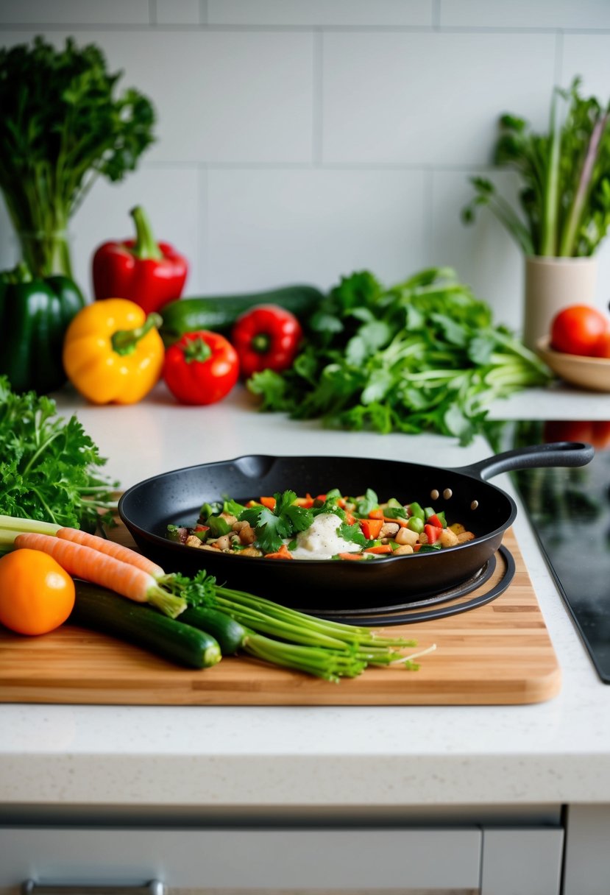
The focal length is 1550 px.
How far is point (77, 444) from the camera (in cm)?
110.5
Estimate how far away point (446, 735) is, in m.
0.891
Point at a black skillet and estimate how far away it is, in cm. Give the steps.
Pixel: (348, 480)
Endpoints: (129, 531), (591, 455)
Size in the image = √((591 - 129)² + (531 - 455)²) = 468 px
Physical size ≈ 32.7 cm
Depth = focal length × physical size / size in the image = 1550 × 32.7 / 468 = 108.3 cm
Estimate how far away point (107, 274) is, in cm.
161.8
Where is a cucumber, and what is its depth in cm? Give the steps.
Pixel: (232, 309)
Endpoints: (162, 322), (322, 294)
Size in the image = √((322 - 162)² + (322 - 294)²) = 162 px
Physical size ≈ 16.7 cm
Depth = focal length × physical size / size in the image = 1550 × 16.7 / 162 = 159.8 cm
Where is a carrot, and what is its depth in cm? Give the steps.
Pixel: (104, 571)
Endpoints: (18, 535), (185, 607)
Size in the image = √((185 - 18)² + (607 - 535)²) = 182 px
Physical size ≈ 11.3 cm
Depth = focal length × physical size / size in the image = 1550 × 11.3 / 182 = 96.2 cm
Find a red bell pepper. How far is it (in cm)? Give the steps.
Pixel: (140, 269)
Endpoints: (93, 257), (185, 280)
Size in the image = √((185 - 93)² + (280 - 257)²) = 95 px
Physical size ≈ 9.9 cm
Depth = focal length × physical size / size in the image = 1550 × 9.9 / 95 = 161.5 cm
